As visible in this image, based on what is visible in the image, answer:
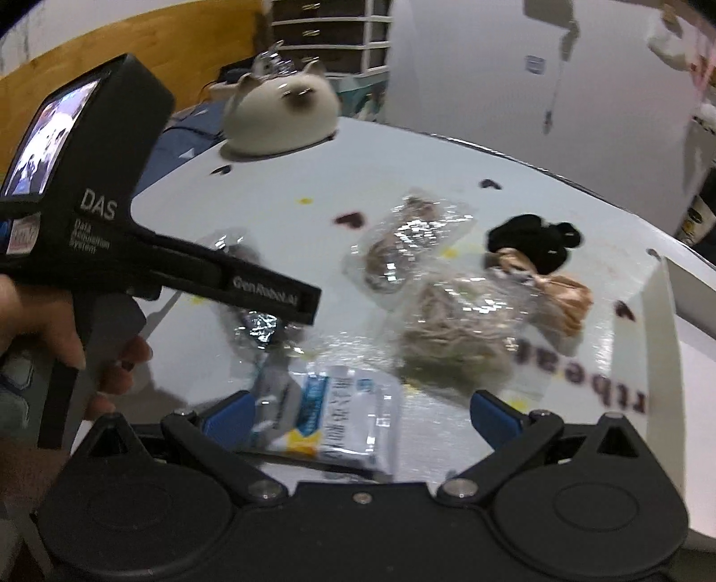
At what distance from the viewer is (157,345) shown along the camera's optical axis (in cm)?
22.7

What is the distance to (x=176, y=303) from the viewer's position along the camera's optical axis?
255 millimetres

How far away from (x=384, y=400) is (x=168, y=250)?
14.9 centimetres

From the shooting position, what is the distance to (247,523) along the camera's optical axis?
44 mm

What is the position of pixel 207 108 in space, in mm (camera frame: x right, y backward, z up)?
(-465, -766, 598)

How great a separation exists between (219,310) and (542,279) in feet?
0.853

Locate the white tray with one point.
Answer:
(658, 323)

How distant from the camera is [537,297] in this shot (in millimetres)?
228

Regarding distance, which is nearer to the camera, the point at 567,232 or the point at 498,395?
the point at 498,395

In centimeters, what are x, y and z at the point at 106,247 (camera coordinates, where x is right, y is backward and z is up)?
(-10.0, -9.8, 2.4)

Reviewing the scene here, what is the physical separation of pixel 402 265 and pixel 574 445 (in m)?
0.220

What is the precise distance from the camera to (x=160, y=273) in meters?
0.121

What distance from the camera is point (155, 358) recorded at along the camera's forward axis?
21.9 cm

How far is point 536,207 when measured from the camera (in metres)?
0.368

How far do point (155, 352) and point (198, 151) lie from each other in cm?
68.4

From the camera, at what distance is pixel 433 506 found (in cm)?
5.0

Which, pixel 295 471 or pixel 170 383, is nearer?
pixel 295 471

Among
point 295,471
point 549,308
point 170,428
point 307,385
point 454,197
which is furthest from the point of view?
point 454,197
